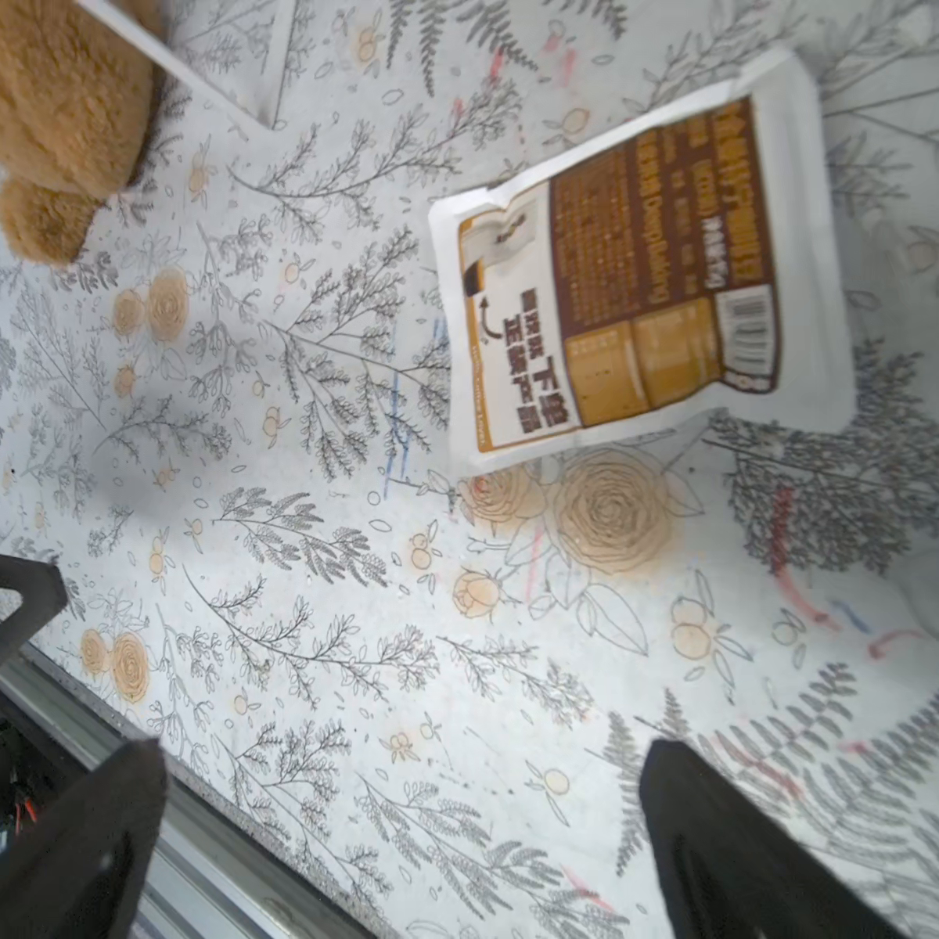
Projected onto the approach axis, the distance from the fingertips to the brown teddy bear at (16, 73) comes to 22.9 cm.
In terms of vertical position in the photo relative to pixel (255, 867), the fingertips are further up.
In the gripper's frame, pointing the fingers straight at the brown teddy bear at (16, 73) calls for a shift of 18.1 cm to the left and 13.3 cm up.
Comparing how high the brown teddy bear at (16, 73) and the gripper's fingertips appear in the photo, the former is higher.
